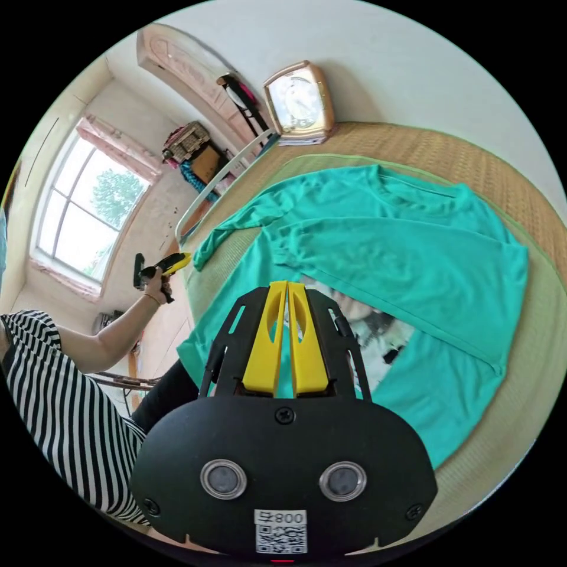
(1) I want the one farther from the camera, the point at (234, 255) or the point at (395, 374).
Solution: the point at (234, 255)
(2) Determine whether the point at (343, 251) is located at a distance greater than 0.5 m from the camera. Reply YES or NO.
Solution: NO
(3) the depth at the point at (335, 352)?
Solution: around 0.070 m
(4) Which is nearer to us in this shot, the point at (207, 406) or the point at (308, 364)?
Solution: the point at (207, 406)
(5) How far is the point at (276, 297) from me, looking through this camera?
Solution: around 0.104 m
